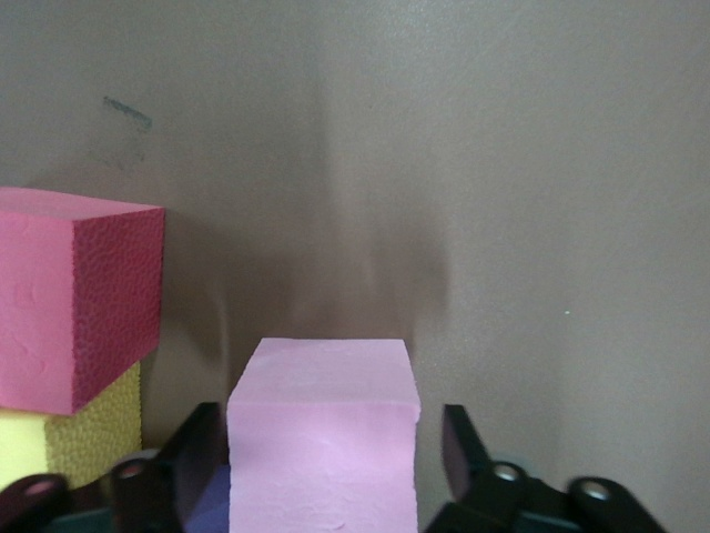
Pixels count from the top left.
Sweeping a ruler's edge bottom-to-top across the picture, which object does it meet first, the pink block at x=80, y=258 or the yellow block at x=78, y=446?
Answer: the yellow block
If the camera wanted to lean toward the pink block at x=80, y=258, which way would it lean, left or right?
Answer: left
